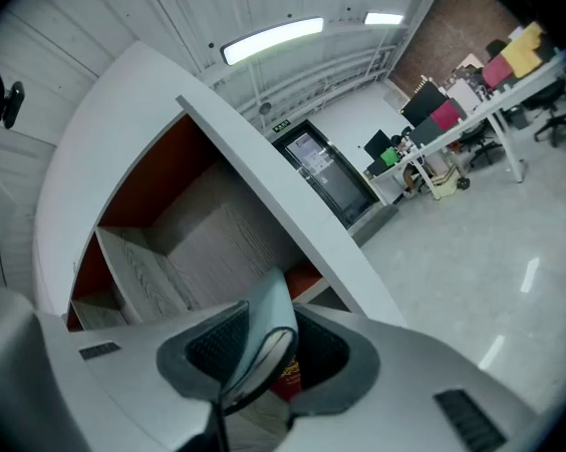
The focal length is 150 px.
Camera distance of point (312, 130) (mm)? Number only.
3017
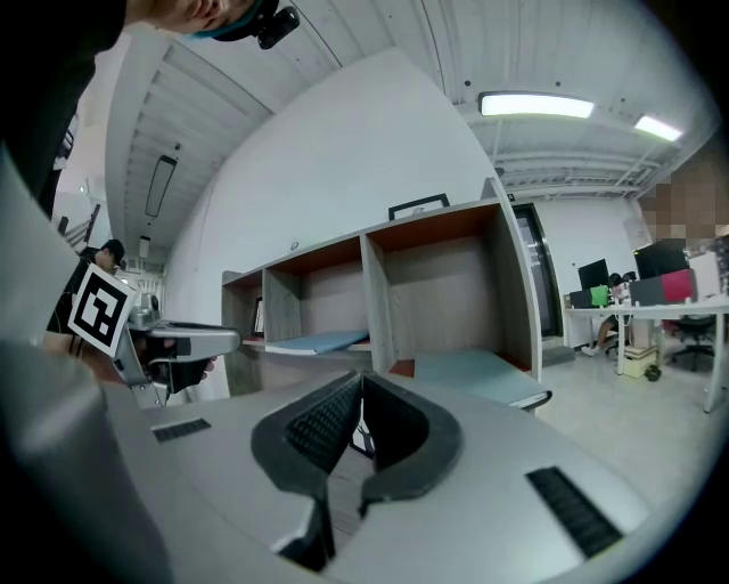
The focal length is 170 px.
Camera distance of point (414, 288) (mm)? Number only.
397
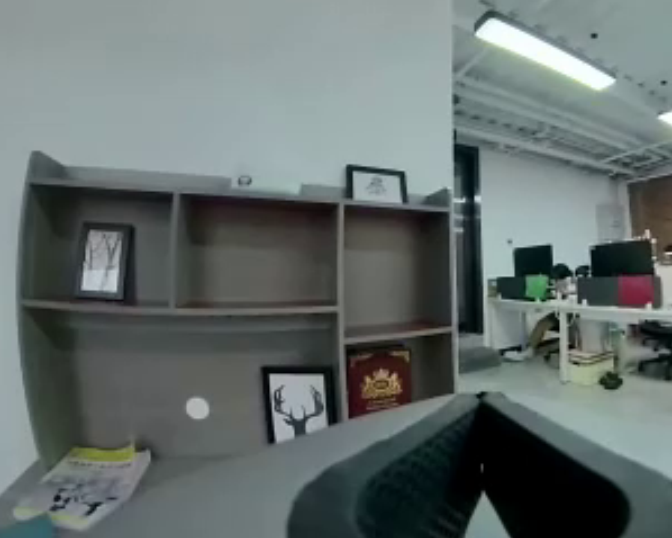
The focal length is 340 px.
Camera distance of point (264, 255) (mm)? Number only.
795
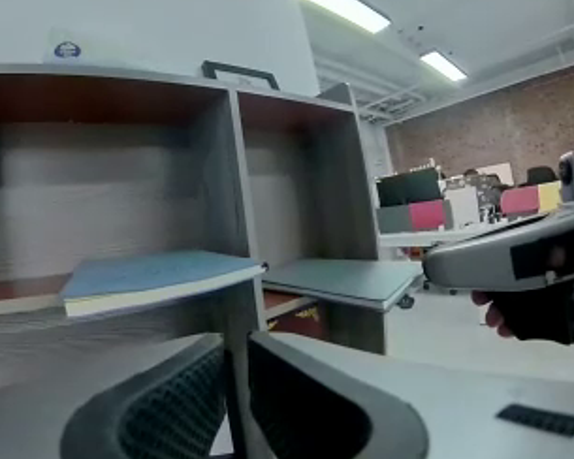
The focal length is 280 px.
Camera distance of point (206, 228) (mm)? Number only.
400
